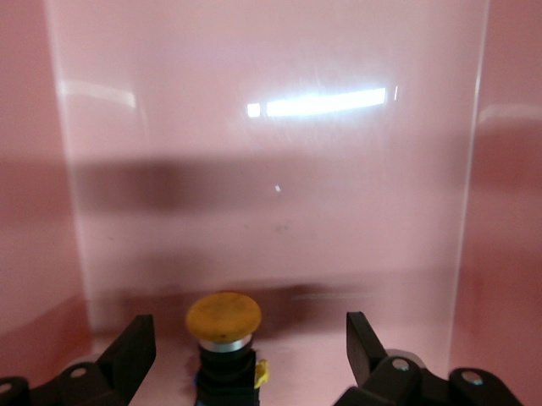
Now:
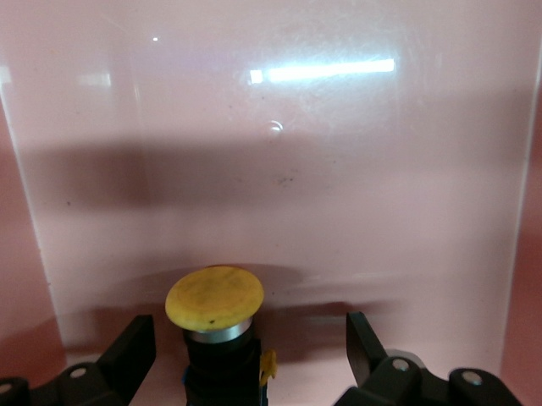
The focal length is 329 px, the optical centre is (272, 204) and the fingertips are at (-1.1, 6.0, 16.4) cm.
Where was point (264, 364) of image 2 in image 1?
[259, 372]
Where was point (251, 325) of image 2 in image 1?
[251, 338]
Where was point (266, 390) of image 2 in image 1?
[259, 391]
